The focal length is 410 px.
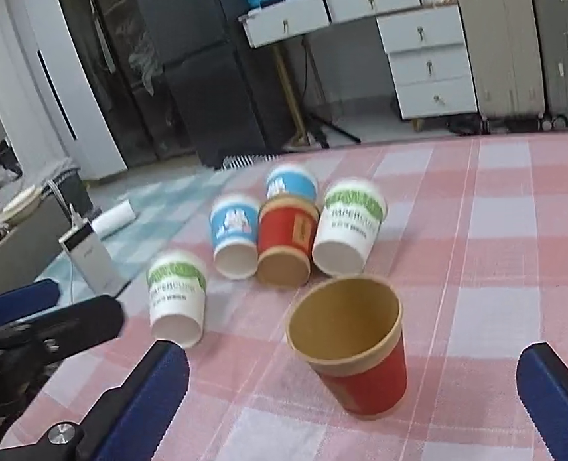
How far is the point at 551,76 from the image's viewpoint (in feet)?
4.126

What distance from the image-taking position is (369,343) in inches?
10.84

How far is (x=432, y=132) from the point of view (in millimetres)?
1680

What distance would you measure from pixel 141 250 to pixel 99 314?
28.52 inches

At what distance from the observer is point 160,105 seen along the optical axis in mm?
2365

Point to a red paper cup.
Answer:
[353,347]

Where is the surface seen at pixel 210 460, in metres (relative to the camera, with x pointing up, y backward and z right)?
(-0.175, -0.276, -0.063)

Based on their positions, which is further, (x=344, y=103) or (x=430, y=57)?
(x=344, y=103)

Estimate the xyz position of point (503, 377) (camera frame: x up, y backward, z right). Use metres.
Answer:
(-0.104, -0.240, 0.149)

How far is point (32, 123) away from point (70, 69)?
606mm

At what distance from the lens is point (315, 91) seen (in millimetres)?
2195

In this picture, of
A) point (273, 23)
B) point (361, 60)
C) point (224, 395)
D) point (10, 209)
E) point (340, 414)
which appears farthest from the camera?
point (361, 60)

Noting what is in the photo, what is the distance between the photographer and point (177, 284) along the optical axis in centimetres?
39.7

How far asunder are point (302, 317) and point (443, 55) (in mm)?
1562

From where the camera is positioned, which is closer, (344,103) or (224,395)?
(224,395)

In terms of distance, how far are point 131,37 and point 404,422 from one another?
2.570 m

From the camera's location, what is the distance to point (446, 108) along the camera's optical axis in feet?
5.227

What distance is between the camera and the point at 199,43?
1.892 meters
